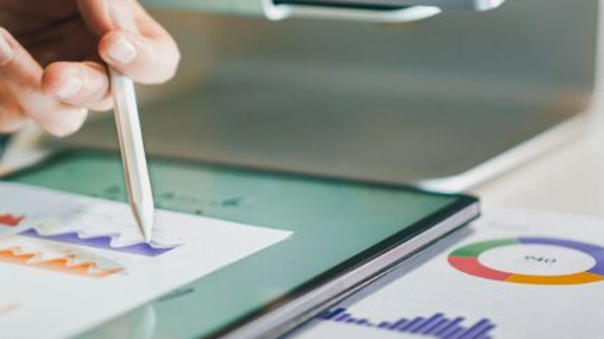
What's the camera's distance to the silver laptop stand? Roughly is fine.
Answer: 97 cm
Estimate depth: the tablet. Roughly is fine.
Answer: 65 cm
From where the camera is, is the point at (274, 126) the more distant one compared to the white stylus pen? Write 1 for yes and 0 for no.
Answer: 1
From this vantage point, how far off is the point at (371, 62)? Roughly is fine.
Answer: 98 cm
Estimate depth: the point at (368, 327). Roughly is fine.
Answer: 65 cm
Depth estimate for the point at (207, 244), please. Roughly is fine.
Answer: 69 cm
